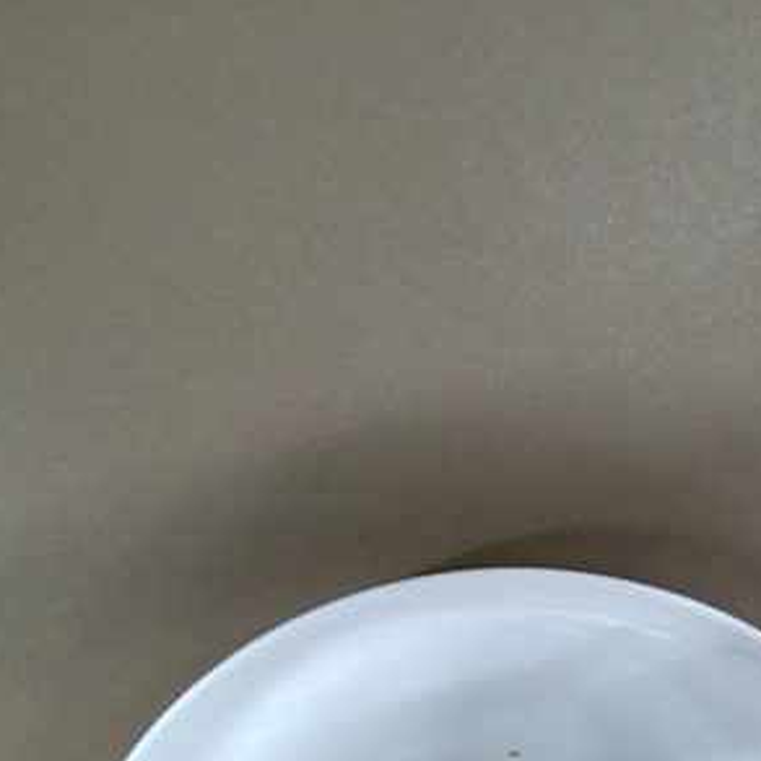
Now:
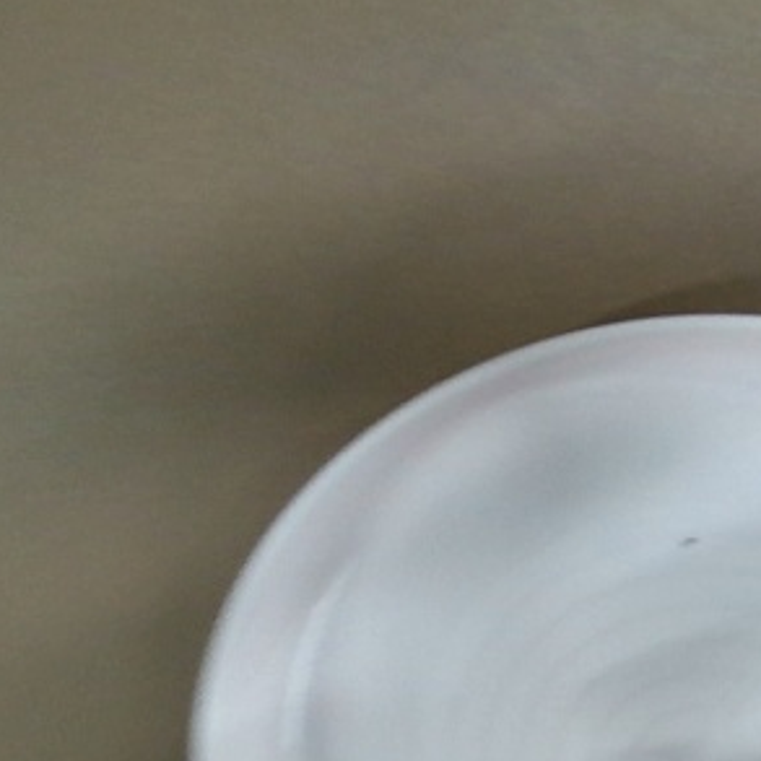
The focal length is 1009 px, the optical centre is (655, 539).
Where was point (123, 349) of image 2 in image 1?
[30, 578]
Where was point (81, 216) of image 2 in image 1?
[6, 470]
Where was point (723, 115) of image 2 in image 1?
[541, 406]
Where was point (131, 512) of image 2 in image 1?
[21, 719]
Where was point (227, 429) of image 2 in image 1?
[114, 648]
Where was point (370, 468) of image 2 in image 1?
[232, 687]
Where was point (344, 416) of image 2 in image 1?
[218, 640]
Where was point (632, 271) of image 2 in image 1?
[467, 525]
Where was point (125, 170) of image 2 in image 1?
[48, 434]
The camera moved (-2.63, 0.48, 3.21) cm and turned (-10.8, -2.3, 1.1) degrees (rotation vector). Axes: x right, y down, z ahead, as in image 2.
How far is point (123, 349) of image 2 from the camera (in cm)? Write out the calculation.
Match in image 1: (30, 578)
Lens distortion: small
With the camera's turn undone = (30, 578) rotated by (10.8, 2.3, -1.1) degrees = (78, 400)
Shift in y = 400 - 349 = 51 px
Pixels from centre = 400 - 539 = -139 px
Depth = (focal length · move down - pixels from centre · move ahead) / shift = (1009 · 0.48 - (-139) · 3.21) / 51 = (484.32 - (-446.19)) / 51 = 930.51 / 51 = 18.2 cm
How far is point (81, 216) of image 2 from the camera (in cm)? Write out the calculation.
Match in image 1: (6, 470)
Lens distortion: small
With the camera's turn undone = (6, 470) rotated by (10.8, 2.3, -1.1) degrees = (41, 291)
Shift in y = 291 - 216 = 75 px
Pixels from centre = 291 - 539 = -248 px
Depth = (focal length · move down - pixels from centre · move ahead) / shift = (1009 · 0.48 - (-248) · 3.21) / 75 = (484.32 - (-796.08)) / 75 = 1280.4 / 75 = 17.1 cm
